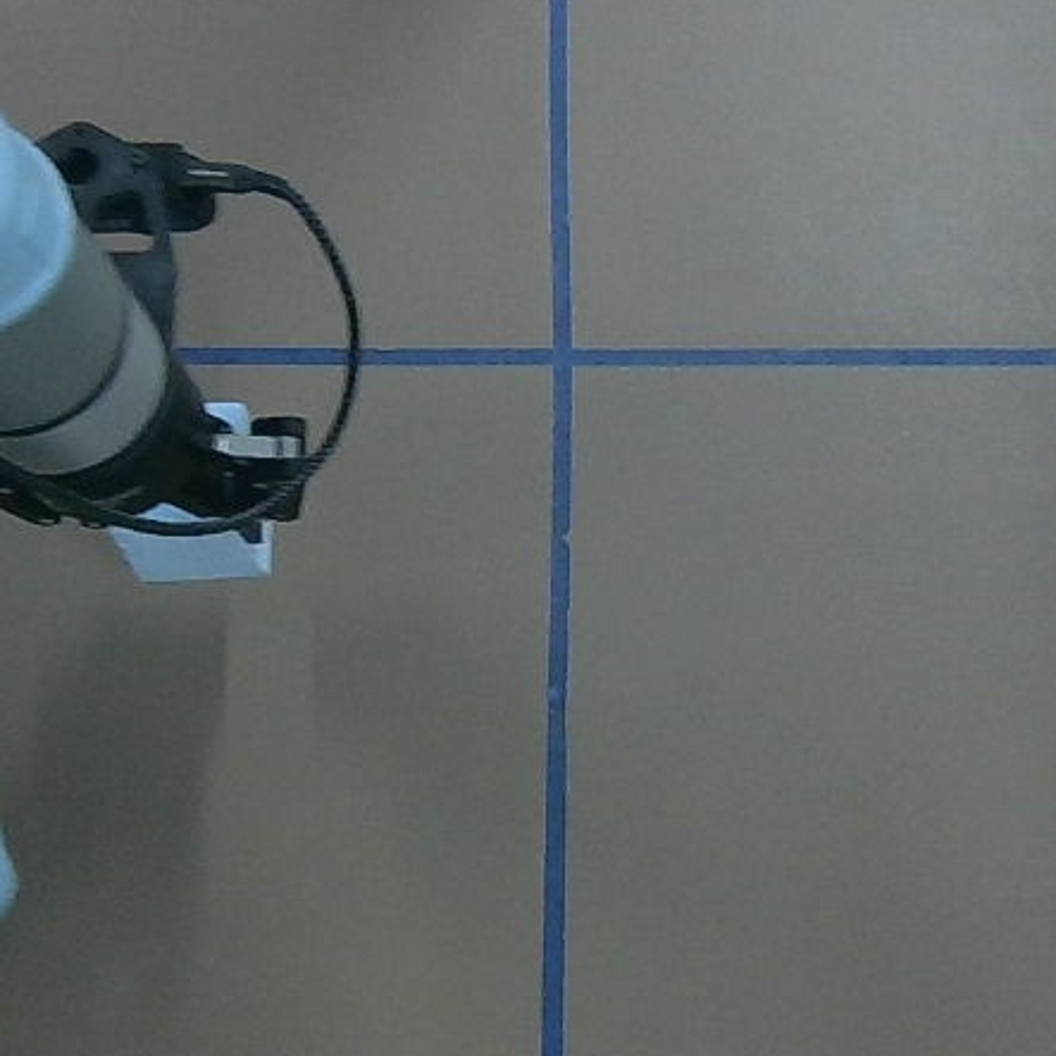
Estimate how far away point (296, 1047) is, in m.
0.769
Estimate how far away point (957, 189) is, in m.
0.939
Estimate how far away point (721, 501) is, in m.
0.870
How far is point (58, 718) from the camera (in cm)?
82.5
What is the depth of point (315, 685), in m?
0.835
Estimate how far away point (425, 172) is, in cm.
93.8
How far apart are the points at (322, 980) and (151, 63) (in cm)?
53.3
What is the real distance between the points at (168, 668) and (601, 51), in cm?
43.5
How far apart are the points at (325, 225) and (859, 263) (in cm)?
29.6
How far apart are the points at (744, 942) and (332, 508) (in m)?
0.304
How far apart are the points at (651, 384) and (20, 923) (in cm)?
41.6
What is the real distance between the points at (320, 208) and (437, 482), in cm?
17.7
